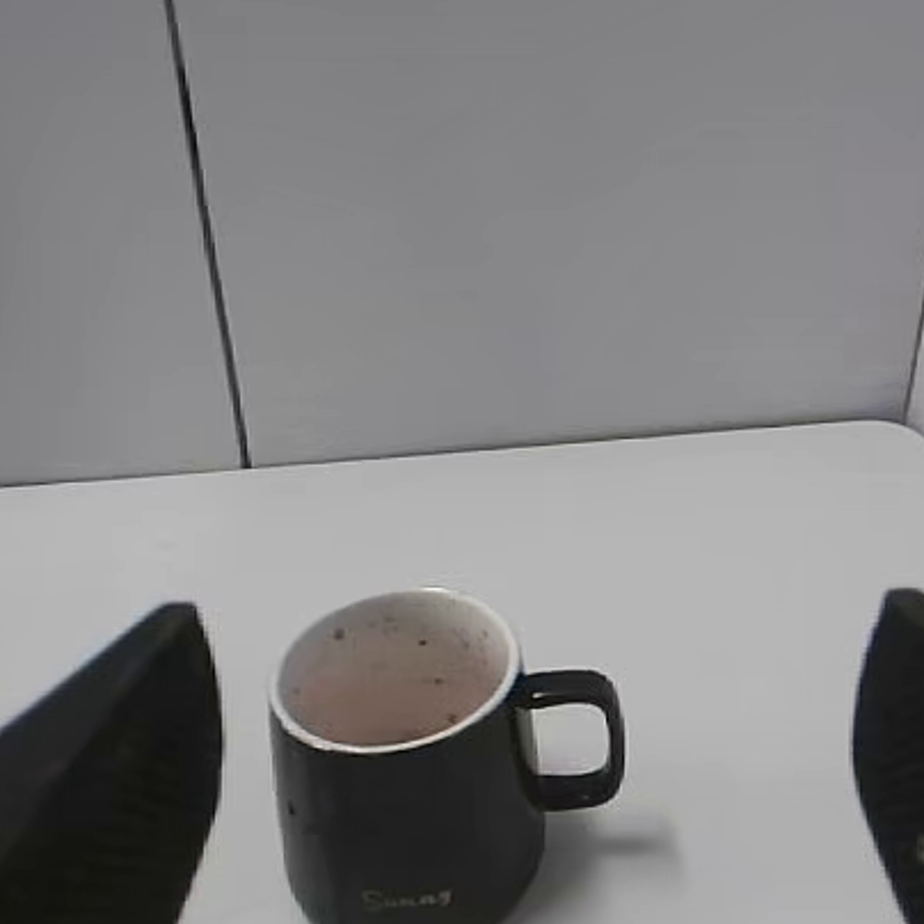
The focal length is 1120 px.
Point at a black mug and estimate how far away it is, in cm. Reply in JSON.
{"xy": [403, 776], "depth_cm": 32.2}
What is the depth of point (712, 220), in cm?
59.8
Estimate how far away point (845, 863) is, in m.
0.388
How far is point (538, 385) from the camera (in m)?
0.636
